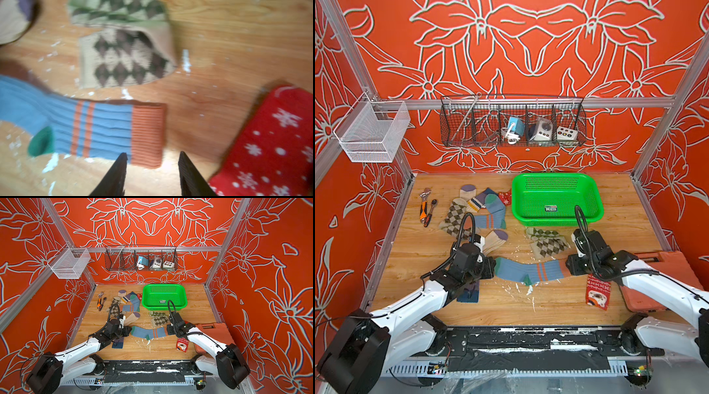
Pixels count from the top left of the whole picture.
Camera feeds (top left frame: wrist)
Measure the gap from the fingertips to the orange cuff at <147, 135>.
5.0 cm
